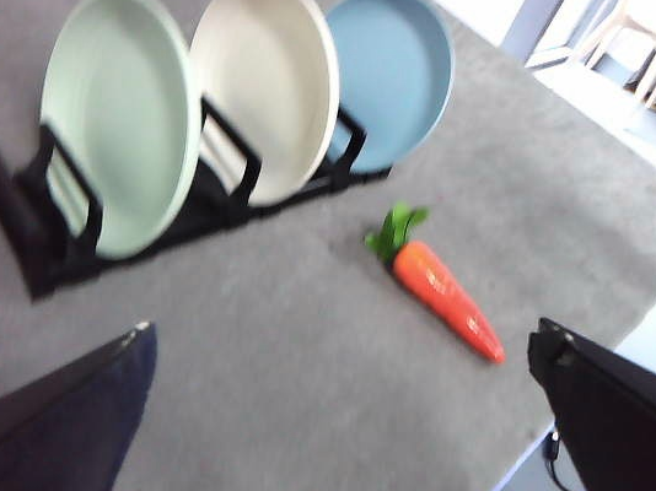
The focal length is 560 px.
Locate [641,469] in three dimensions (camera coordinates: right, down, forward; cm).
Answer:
(5.3, 3.8, 9.4)

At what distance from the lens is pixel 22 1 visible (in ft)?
2.27

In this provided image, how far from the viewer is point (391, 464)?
0.43 m

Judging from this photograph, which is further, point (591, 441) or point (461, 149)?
point (461, 149)

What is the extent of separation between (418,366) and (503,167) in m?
0.38

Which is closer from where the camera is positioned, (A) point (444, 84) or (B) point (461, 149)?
(A) point (444, 84)

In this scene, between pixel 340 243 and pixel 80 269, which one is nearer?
pixel 80 269

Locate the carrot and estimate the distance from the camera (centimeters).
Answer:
(444, 286), 53.6 centimeters

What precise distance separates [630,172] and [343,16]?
1.766ft

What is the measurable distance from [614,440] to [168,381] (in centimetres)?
37.2

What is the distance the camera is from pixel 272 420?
42.7 centimetres

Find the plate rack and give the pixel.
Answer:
[36, 251]

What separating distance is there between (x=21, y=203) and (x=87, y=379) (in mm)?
369

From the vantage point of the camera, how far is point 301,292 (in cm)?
51.6

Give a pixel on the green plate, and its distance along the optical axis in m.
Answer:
(119, 117), 0.467 m

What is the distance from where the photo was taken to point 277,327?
0.48m

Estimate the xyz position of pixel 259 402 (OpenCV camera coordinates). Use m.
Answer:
(-0.052, 0.120, 0.434)

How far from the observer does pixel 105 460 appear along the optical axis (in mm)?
110

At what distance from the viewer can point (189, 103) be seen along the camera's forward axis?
1.312 feet

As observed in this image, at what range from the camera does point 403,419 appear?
0.46 meters
